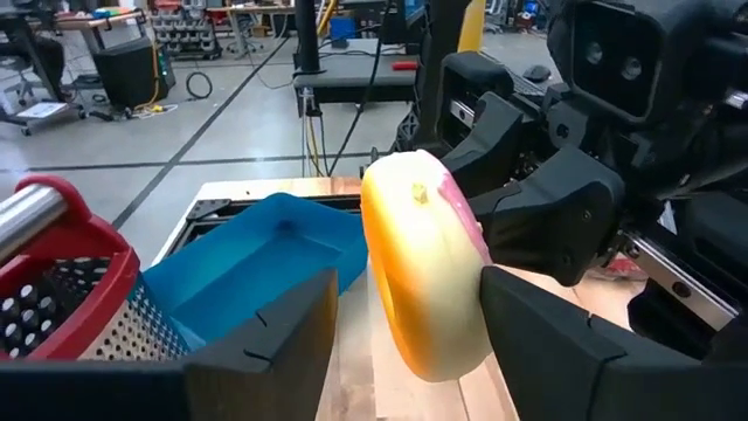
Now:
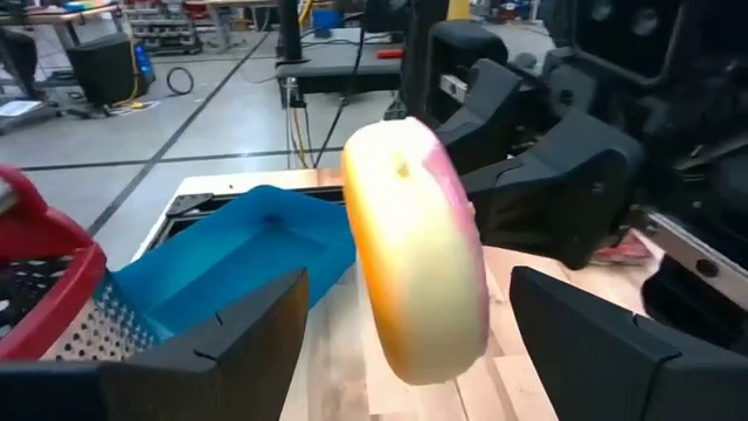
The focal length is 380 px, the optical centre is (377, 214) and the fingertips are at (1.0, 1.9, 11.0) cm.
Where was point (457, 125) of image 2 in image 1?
[464, 153]
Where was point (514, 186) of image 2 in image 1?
[512, 211]
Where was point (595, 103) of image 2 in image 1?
[587, 138]
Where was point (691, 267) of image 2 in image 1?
[668, 287]
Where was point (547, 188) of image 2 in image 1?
[542, 214]
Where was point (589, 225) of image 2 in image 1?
[580, 246]
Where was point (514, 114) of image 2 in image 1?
[516, 143]
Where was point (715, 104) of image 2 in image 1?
[699, 139]
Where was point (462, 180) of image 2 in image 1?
[470, 206]
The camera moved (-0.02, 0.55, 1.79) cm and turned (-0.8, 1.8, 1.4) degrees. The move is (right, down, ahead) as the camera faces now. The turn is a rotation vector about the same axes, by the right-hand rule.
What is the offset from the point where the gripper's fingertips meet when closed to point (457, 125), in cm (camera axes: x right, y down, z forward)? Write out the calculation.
In image 1: (464, 153)
Lens distortion: small
Corrected for the turn = (464, 153) rotated by (0.8, -1.8, -1.4) degrees = (450, 146)
Shift in y = 146 - 125 = 21 px
Pixels from centre = 146 - 214 = -68 px
Depth = (focal length × move down - pixels from centre × move ahead) / shift = (380 × 0.55 - (-68) × 1.79) / 21 = (209 - (-121.72)) / 21 = 330.72 / 21 = 15.7 cm
Right of the camera = (x - centre x) × depth / focal length = (457 - 377) × 15.7 / 380 = 3.3 cm
Down from the camera = (y - centre y) × depth / focal length = (125 - 214) × 15.7 / 380 = -3.7 cm
From the fingertips = (right, down, depth) - fingertips = (3.3, -3.7, 15.7) - (1.0, 1.9, 11.0) = (2.3, -5.6, 4.7) cm
Between the fingers? no
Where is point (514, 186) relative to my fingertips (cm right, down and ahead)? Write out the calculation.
In image 1: (512, 211)
Lens distortion: small
Corrected for the turn = (512, 211) rotated by (0.8, -1.8, -1.4) degrees = (499, 203)
Shift in y = 203 - 186 = 17 px
Pixels from centre = 203 - 214 = -11 px
Depth = (focal length × move down - pixels from centre × move ahead) / shift = (380 × 0.55 - (-11) × 1.79) / 17 = (209 - (-19.69)) / 17 = 228.69 / 17 = 13.5 cm
Right of the camera = (x - centre x) × depth / focal length = (514 - 377) × 13.5 / 380 = 4.9 cm
Down from the camera = (y - centre y) × depth / focal length = (186 - 214) × 13.5 / 380 = -1.0 cm
From the fingertips = (right, down, depth) - fingertips = (4.9, -1.0, 13.5) - (1.0, 1.9, 11.0) = (3.9, -2.9, 2.5) cm
Between the fingers? no
